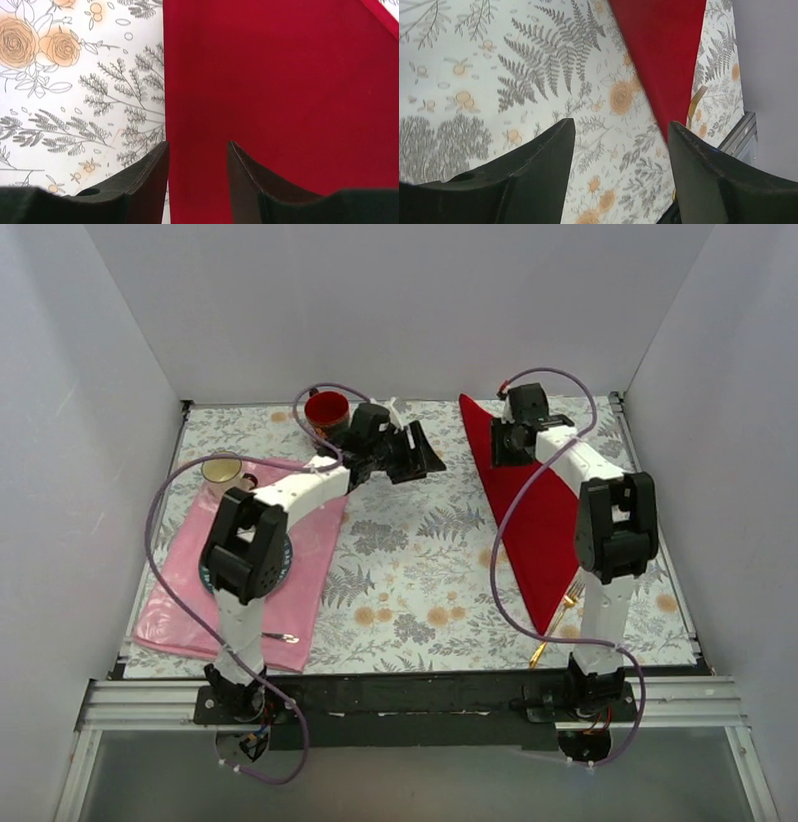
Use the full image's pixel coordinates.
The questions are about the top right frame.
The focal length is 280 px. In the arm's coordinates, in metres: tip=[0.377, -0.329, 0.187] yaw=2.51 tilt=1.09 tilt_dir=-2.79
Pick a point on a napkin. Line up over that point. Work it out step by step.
Napkin: at (653, 3)
Where the gripper would land: (493, 104)
Error right in the image ≈ 0.226 m
Error up in the image ≈ 0.135 m
Image right, in the arm's axes = (cos(yaw), sin(yaw)) = (cos(2.51), sin(2.51)) = (-0.807, 0.590)
Image up, in the arm's axes = (-sin(yaw), cos(yaw)) = (-0.590, -0.807)
Move = error right * image right + error up * image up = 0.226 * (-0.807, 0.590) + 0.135 * (-0.590, -0.807) = (-0.262, 0.024) m
New position = tip + move = (0.377, -0.329) + (-0.262, 0.024) = (0.115, -0.305) m
Distance to move = sqrt((-0.262)^2 + 0.024^2) = 0.263 m
Lined up to begin with (within 0.02 m)? 0.263 >= 0.02, so no
